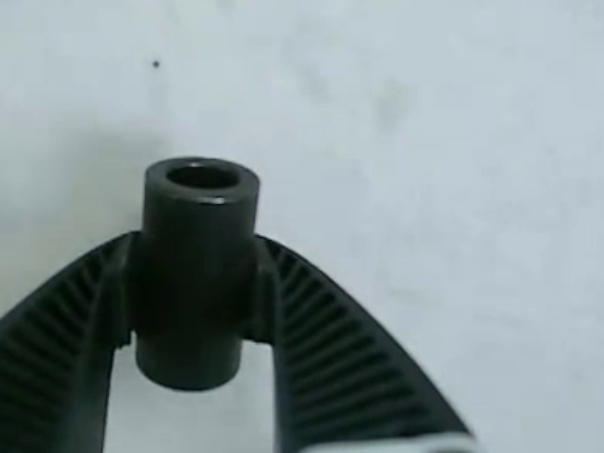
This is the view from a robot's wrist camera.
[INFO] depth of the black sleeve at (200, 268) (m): 0.114
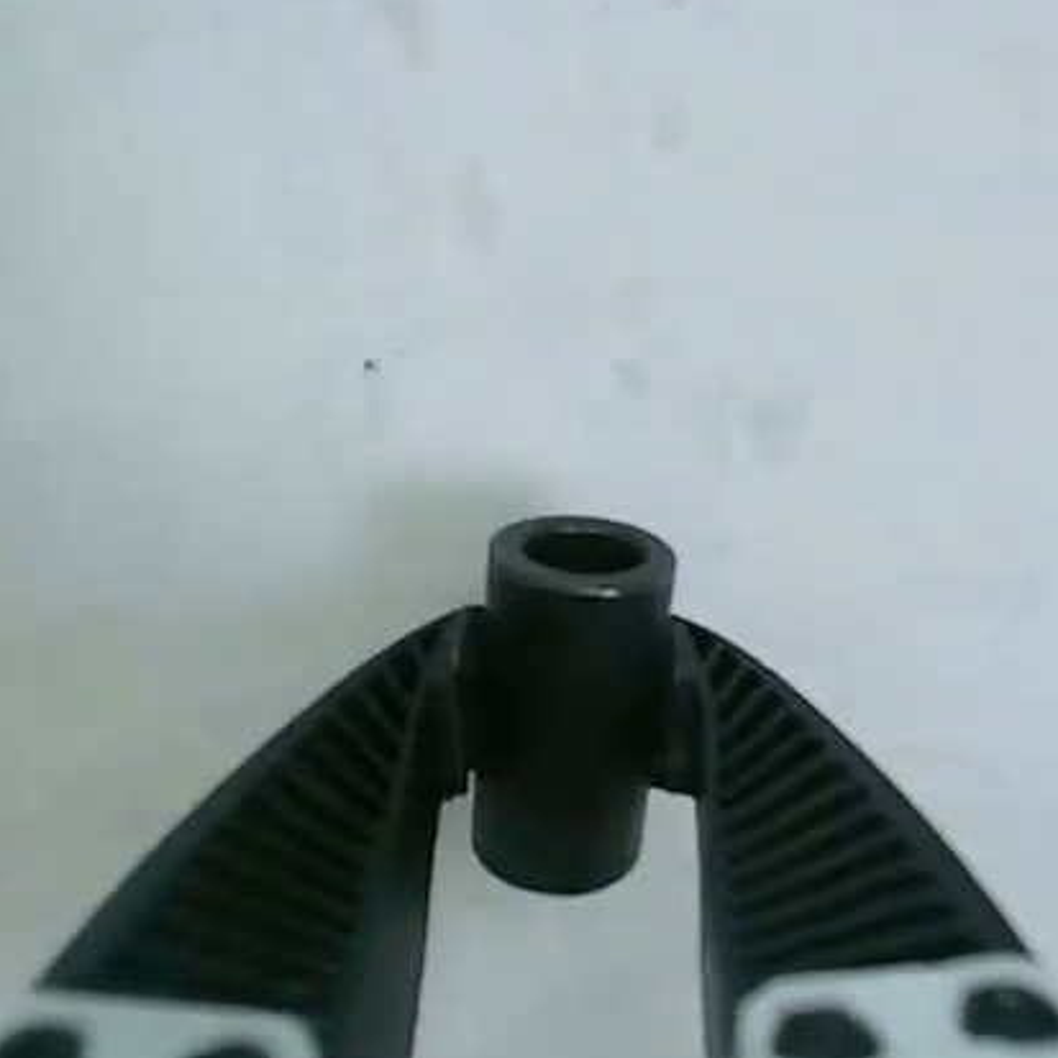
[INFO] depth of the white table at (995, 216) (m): 0.148
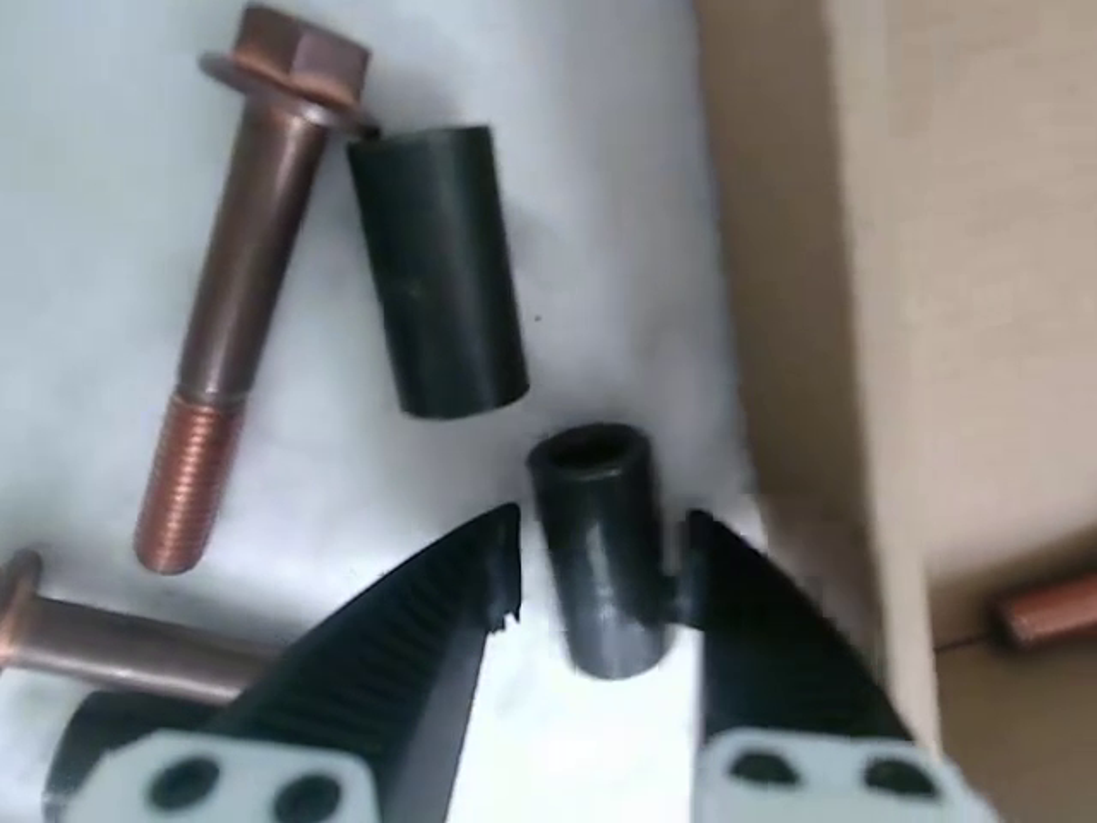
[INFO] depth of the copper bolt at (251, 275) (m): 0.095
